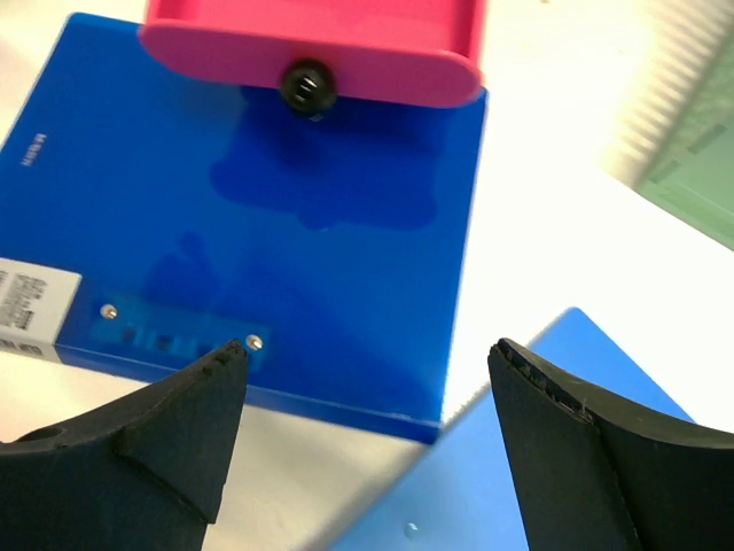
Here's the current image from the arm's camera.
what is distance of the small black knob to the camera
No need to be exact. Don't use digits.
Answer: twenty-two centimetres
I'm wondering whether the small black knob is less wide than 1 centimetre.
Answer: no
